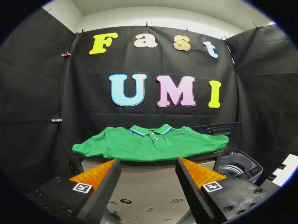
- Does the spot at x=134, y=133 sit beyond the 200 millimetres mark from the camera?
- yes
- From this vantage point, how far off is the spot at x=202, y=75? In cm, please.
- 98.7 centimetres
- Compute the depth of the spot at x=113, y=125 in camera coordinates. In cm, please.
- 93.8 centimetres
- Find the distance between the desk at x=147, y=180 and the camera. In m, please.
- 0.239 metres
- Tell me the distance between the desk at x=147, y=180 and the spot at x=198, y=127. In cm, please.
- 40.9 centimetres
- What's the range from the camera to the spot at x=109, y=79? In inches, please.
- 35.4 inches
